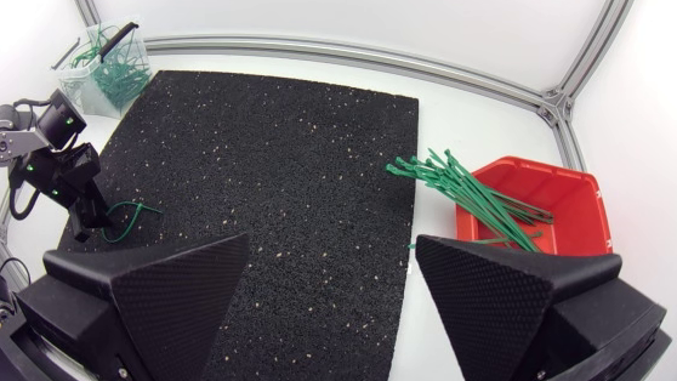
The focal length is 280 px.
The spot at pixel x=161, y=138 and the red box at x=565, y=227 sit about 72.3cm from each other.
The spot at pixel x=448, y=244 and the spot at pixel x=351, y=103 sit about 42.0cm from each other.
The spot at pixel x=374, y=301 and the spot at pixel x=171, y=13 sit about 77.6cm from each other.
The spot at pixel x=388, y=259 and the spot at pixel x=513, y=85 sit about 49.2cm from each other.
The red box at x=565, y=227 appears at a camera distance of 34.0cm.
